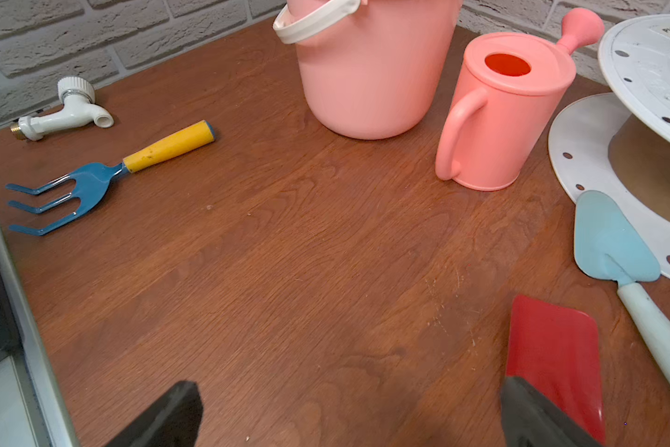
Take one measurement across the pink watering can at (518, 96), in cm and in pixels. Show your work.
Actual size ≈ 9.1 cm
Edge pixels: (463, 63), (550, 116)
Size in pixels = √((550 − 463)² + (116 − 63)²) = 102 px
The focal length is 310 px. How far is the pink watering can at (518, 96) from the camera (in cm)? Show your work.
Depth = focal length × actual size / size in pixels = 310 × 9.1 / 102 = 27.7 cm
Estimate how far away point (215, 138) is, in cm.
39.8
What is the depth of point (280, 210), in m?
0.333
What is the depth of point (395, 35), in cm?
28.0
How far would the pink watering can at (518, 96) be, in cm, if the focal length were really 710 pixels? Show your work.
Depth = focal length × actual size / size in pixels = 710 × 9.1 / 102 = 63.3 cm
